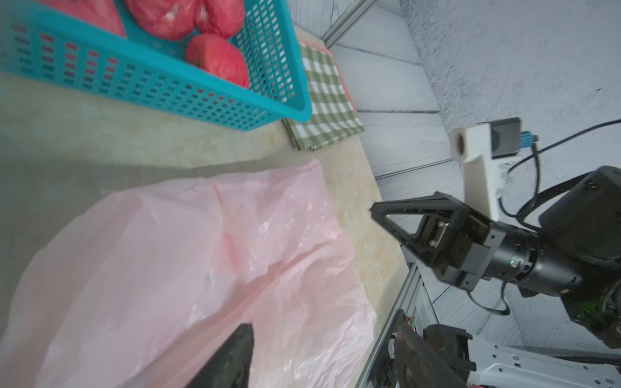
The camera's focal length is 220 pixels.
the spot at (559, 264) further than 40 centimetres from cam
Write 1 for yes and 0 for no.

0

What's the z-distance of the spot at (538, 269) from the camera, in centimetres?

Approximately 20.2 centimetres.

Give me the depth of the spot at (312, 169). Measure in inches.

Depth: 11.5 inches.

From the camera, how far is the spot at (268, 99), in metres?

It's 0.237 metres away.

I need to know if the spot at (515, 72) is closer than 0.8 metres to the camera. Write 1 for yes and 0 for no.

1

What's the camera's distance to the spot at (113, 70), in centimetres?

16.7 centimetres.

